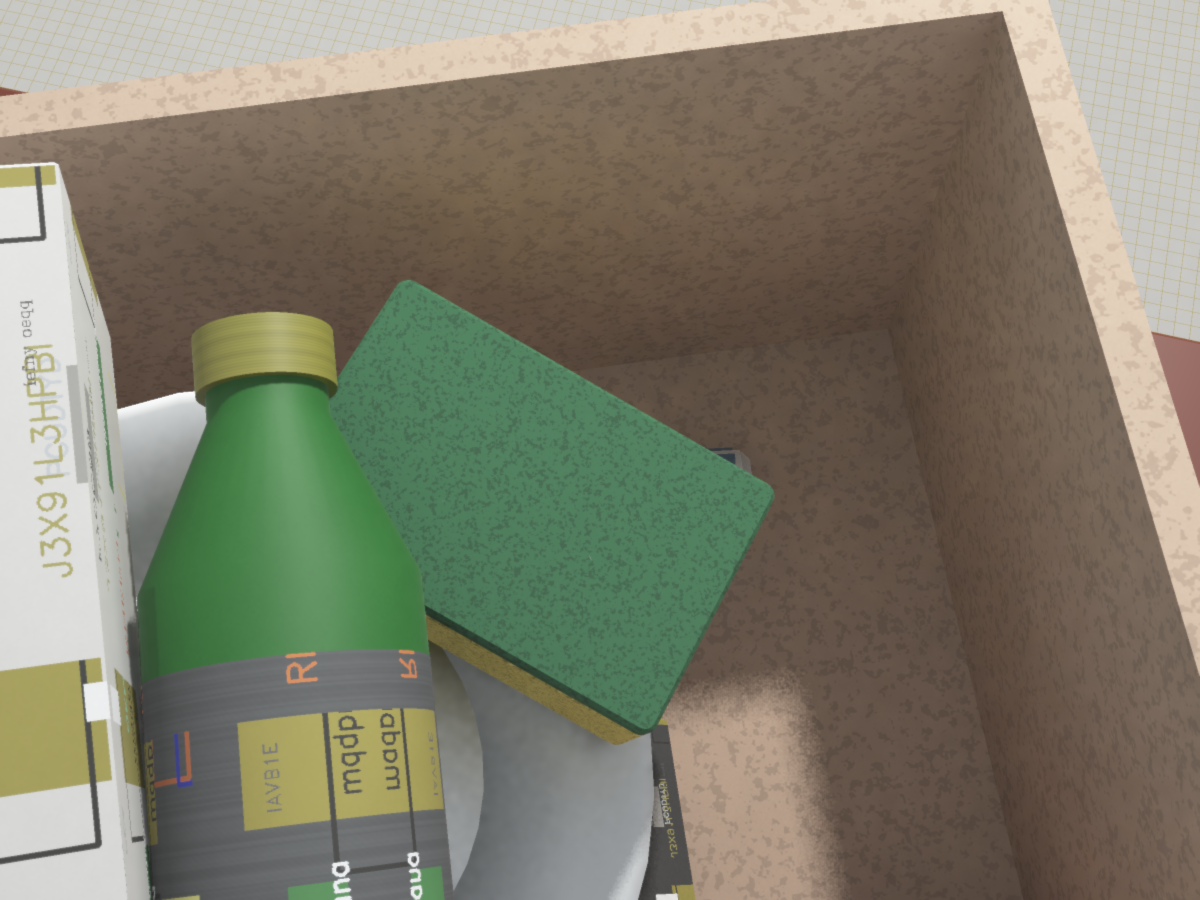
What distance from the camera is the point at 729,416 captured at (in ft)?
1.644

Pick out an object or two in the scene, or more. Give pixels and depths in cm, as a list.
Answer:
- bottle [285,650]: 28.3 cm

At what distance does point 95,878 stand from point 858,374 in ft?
1.080

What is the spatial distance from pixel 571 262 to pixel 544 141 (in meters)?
0.064

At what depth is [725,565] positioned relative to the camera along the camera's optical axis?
353 mm

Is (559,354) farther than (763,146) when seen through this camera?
Yes

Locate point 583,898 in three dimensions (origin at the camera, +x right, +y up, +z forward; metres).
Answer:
(-0.004, -0.110, 0.372)

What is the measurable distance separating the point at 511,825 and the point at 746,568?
136 millimetres

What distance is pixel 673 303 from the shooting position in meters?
0.473

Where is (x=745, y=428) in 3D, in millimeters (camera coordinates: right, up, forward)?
(48, 7, 499)

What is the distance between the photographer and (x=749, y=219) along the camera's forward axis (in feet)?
1.415

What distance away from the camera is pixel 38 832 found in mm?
237

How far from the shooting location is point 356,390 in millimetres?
349

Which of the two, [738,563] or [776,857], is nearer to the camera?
[738,563]

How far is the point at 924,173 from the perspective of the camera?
42.2 cm

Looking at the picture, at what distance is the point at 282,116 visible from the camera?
35.6cm

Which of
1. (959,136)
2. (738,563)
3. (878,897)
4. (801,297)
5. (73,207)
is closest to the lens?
(738,563)

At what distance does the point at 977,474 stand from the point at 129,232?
241 millimetres
